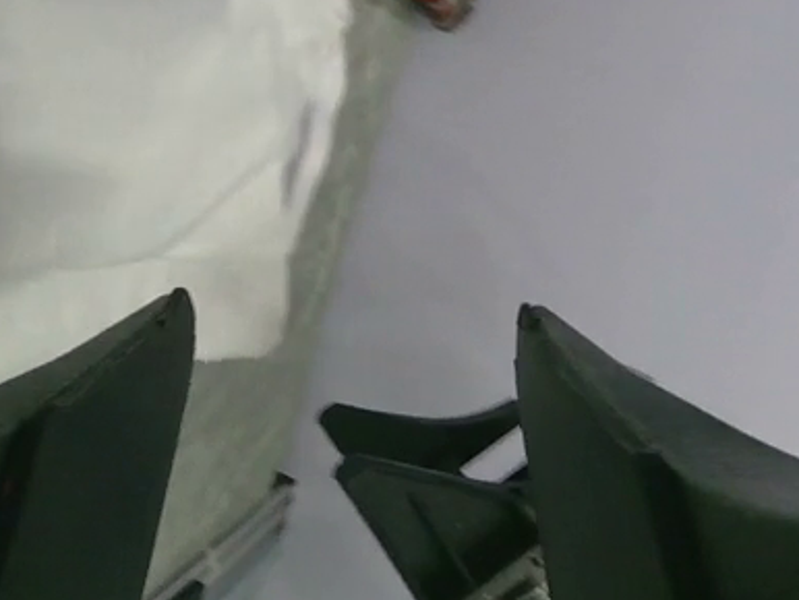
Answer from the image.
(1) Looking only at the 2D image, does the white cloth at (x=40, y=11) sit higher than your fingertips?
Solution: yes
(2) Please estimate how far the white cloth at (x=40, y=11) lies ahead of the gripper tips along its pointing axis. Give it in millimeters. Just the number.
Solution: 162
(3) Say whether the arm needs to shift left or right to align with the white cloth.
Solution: left
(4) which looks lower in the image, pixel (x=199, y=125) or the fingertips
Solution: the fingertips
